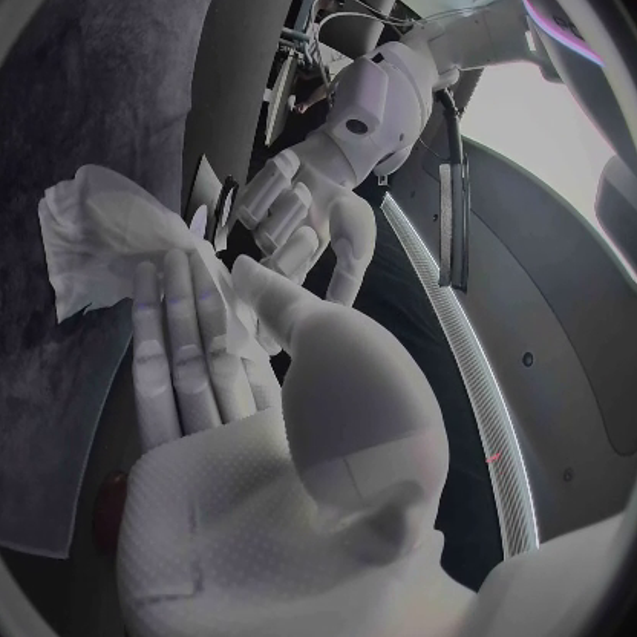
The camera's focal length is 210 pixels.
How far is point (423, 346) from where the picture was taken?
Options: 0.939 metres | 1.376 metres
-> 1.376 metres
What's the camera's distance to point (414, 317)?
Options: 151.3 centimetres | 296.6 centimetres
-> 151.3 centimetres
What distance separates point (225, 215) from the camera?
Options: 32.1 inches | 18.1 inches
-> 18.1 inches
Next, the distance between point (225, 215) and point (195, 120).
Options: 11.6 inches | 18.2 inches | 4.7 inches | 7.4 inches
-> 11.6 inches
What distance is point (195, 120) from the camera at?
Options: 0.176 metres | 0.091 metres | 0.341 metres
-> 0.176 metres
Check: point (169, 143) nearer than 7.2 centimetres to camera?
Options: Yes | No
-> No
